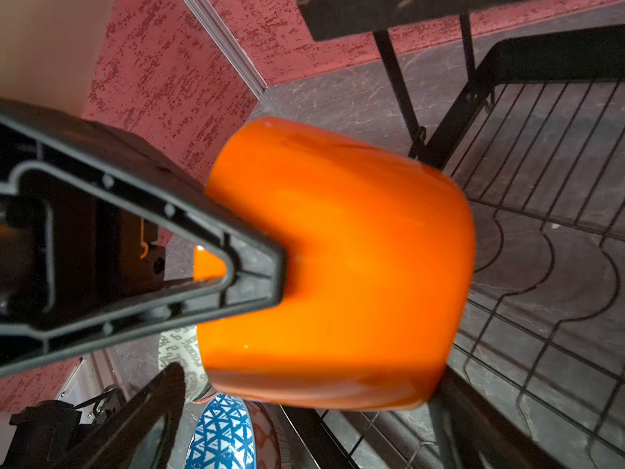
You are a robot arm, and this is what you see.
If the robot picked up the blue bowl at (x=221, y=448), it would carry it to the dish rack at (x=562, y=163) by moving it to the right in the frame.
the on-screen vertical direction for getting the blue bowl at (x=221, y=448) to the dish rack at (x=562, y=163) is up
